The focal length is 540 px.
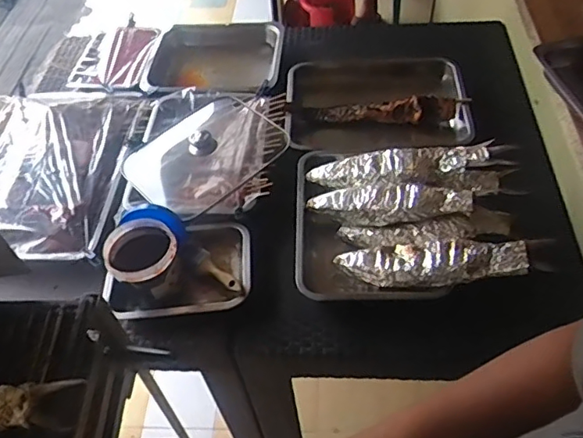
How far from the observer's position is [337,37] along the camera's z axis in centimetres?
157.6

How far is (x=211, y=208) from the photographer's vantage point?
1041 mm

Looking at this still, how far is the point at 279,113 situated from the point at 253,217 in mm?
278

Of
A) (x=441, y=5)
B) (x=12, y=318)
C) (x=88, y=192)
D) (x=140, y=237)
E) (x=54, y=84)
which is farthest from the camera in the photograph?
(x=441, y=5)

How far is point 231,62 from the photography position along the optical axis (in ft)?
4.690

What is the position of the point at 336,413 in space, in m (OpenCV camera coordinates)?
(0.131, 0.565, 1.561)

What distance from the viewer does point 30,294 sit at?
1021 mm

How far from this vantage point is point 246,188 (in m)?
1.052

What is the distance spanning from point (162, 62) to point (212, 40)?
0.157 meters

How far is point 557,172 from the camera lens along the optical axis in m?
1.087

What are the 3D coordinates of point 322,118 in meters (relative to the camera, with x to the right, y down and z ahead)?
(0.072, -0.233, 1.248)

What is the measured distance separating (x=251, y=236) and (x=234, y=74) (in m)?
0.573

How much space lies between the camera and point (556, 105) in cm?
114.7

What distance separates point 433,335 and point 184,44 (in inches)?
39.37

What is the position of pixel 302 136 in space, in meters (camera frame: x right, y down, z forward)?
(0.027, -0.194, 1.266)

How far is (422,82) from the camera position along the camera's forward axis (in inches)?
53.61

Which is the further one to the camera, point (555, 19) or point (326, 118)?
point (555, 19)

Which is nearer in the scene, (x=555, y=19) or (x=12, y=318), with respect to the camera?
(x=12, y=318)

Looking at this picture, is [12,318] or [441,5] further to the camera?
[441,5]

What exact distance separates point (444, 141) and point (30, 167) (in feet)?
2.980

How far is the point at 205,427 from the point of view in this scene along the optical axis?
1.549m

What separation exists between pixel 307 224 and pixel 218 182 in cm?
19.7

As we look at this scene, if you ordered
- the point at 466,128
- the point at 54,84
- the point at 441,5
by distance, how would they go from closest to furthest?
the point at 466,128 → the point at 54,84 → the point at 441,5
